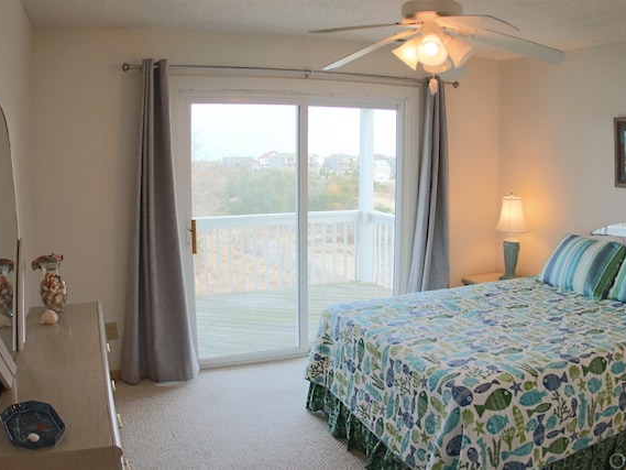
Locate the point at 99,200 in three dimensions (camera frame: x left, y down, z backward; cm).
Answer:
(141, -23, -392)

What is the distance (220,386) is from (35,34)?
2.52 m

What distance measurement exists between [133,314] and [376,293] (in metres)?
2.10

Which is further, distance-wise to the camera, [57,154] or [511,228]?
[511,228]

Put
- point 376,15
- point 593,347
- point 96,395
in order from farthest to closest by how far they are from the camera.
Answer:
1. point 376,15
2. point 593,347
3. point 96,395

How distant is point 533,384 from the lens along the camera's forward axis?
8.16 ft

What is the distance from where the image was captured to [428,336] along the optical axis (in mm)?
2979

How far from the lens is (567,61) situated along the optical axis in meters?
4.32

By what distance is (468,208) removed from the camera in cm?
497

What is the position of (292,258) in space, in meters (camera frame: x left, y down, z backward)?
(0.16, 0.18, -4.53)

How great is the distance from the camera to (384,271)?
5.06 m

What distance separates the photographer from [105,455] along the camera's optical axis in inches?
63.5

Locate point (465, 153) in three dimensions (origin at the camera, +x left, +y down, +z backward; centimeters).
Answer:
(-127, -68, -489)

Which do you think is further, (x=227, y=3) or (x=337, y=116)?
(x=337, y=116)

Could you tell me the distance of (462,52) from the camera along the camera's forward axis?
8.12 ft

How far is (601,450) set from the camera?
2765 mm

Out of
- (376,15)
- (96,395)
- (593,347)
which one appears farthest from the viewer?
(376,15)

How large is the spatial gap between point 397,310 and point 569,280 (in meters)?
1.30

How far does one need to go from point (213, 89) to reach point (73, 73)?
891mm

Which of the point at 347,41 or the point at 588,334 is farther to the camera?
the point at 347,41

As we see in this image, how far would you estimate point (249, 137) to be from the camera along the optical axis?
168 inches

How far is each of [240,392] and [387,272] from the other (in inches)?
69.0

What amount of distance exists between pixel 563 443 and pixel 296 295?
2390 millimetres
